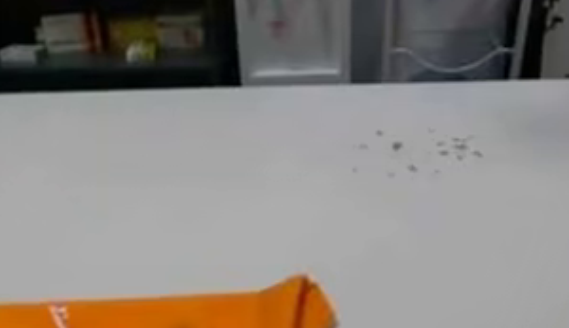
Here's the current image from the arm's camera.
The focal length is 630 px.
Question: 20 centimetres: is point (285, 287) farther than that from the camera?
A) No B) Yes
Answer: B

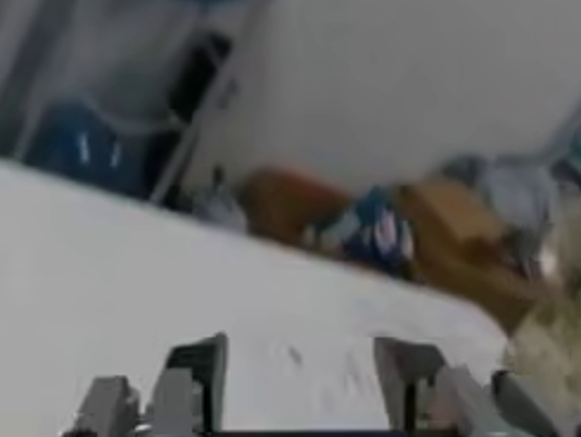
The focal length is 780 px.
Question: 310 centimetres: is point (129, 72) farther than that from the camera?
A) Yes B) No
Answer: B

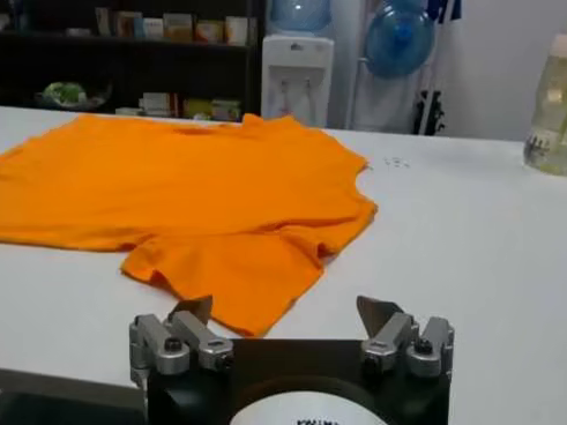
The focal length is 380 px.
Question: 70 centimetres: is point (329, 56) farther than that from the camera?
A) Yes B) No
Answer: A

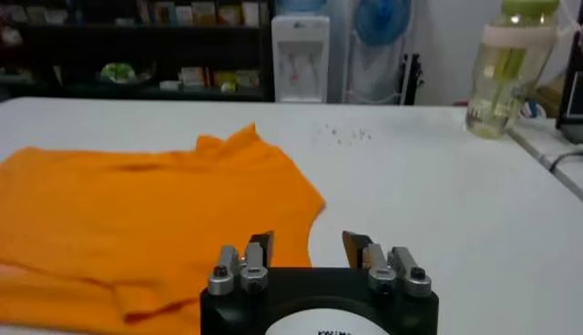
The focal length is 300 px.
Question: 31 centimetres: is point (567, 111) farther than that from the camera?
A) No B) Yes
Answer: B

